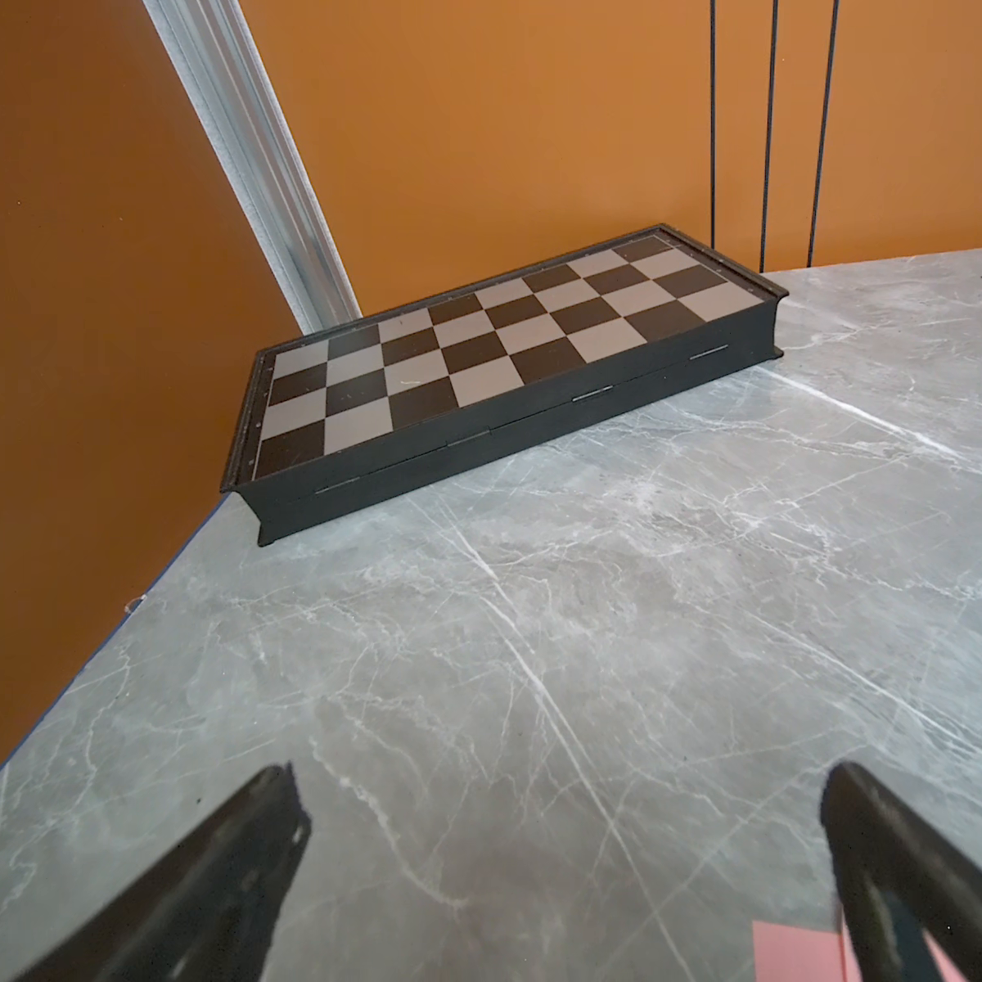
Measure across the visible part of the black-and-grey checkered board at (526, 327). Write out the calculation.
Real size ≈ 28.3 cm
Opposite edges: (263, 417), (708, 266)
Size in pixels = sqrt((708 - 263)^2 + (417 - 266)^2) = 470 px
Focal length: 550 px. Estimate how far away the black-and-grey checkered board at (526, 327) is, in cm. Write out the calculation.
Depth = focal length * real size / size in pixels = 550 * 28.3 / 470 = 33.1 cm
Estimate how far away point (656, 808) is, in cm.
16.6
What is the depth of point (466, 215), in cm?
44.7
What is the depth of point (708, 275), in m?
0.34
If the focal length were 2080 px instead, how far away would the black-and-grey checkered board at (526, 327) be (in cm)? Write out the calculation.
Depth = focal length * real size / size in pixels = 2080 * 28.3 / 470 = 125.2 cm
